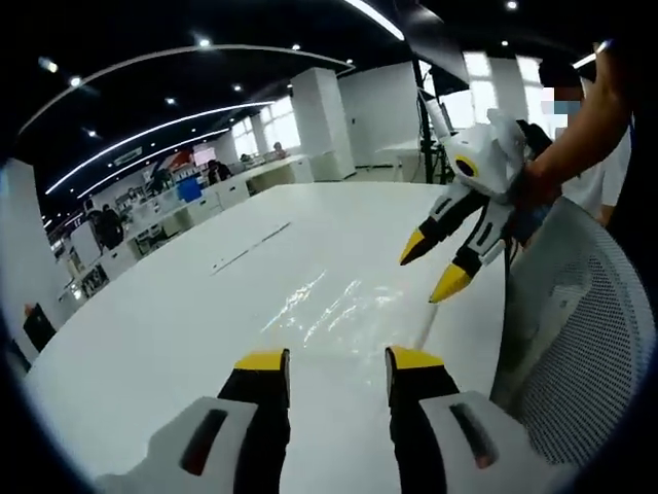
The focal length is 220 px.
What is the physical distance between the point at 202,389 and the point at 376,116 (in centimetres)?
542.4

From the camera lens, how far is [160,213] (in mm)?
1914

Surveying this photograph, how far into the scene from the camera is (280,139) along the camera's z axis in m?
5.391

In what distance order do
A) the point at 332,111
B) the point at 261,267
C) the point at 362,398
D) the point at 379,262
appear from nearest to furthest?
the point at 362,398 → the point at 379,262 → the point at 261,267 → the point at 332,111

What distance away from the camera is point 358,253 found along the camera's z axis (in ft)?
1.484

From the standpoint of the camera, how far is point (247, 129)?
552.7 centimetres

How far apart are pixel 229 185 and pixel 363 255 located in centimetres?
258.0

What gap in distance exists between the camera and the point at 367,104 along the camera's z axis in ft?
14.255

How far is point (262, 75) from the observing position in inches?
139.37

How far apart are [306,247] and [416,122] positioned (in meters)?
4.793

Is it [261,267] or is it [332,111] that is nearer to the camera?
[261,267]

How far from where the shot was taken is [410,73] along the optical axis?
345.6 centimetres

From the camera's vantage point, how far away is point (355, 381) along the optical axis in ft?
0.705

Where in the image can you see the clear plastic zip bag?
(333, 314)

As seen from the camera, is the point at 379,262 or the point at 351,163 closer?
the point at 379,262

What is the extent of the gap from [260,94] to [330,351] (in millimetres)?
6157

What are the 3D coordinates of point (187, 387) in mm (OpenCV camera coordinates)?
(-215, 203, 213)

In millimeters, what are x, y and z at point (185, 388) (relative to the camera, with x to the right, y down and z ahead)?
(-218, 205, 211)

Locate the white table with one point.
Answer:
(155,349)
